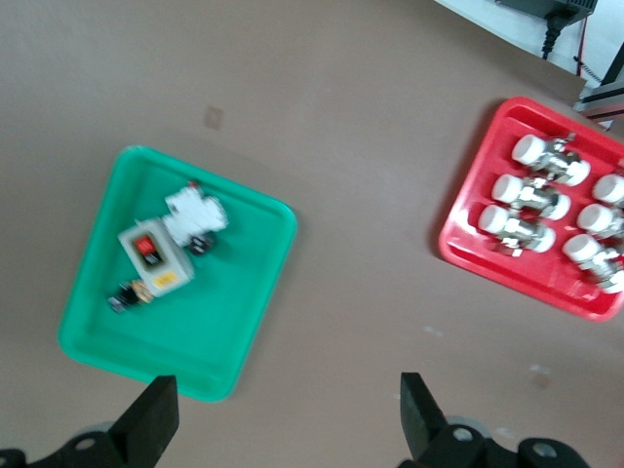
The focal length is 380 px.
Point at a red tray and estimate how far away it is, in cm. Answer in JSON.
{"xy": [547, 277], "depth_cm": 61.3}
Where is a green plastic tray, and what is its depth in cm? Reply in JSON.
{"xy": [193, 335], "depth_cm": 58.7}
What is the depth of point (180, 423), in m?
0.614
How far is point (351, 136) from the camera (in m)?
0.556
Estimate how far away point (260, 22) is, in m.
0.519
